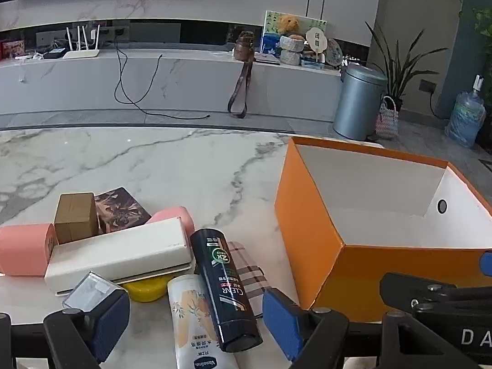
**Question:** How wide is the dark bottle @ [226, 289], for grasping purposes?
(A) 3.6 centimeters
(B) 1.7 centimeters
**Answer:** A

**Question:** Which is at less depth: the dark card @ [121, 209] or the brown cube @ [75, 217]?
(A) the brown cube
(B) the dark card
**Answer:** A

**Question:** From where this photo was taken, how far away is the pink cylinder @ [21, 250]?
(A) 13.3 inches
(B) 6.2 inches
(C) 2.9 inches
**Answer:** A

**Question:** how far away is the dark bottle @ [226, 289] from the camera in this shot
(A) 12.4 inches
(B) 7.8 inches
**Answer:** A

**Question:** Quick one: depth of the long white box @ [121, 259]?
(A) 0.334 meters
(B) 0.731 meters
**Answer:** A

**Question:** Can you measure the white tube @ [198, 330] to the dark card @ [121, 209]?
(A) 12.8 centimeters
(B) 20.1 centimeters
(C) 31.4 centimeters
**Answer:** B

